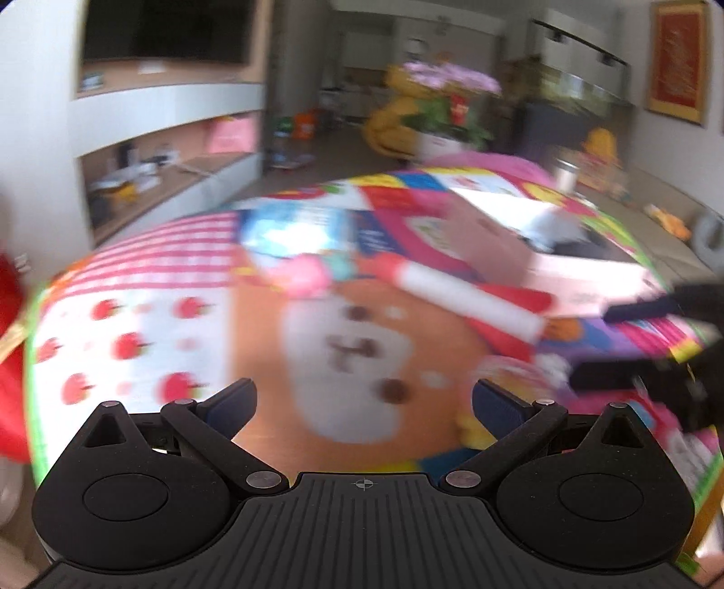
How far from the camera would you say the spot at (436, 353) is? No need to be exact.
Answer: 249 mm
In terms of depth, which comes first from the camera: the spot at (229, 469) or the tube near (471, 299)?
Answer: The spot at (229, 469)
Can you tell if the spot at (239, 119) is closer to the camera than the spot at (474, 223)? True or false?
Answer: False
Determine whether the spot at (252, 149) is positioned at a distance of less than 1000 mm from the camera. True or false?
Answer: False
Range to the spot at (128, 312)? No need to be exact.
Answer: 234 mm
the depth at the spot at (289, 404)? No need to be exact.
Answer: 196 mm
Could you tell me how far apart the spot at (252, 149) and the tube near (471, 299) really are? No need to be exact.
Answer: 2230 mm
